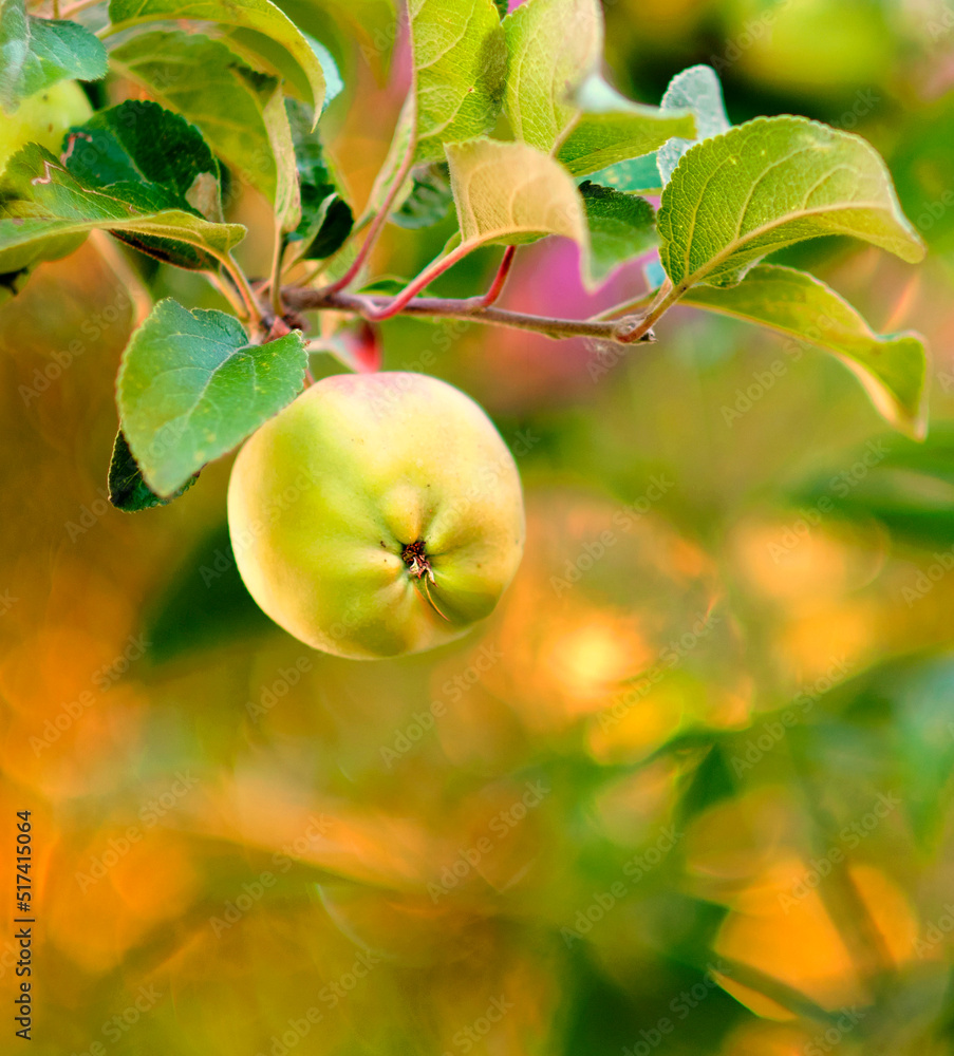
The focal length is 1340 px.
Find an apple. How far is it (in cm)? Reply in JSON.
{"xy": [376, 515], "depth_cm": 31.8}
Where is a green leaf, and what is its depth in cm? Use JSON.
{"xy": [775, 200], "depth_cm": 29.9}
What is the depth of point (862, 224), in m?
0.288
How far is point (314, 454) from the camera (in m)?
0.314
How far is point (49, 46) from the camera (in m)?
0.305
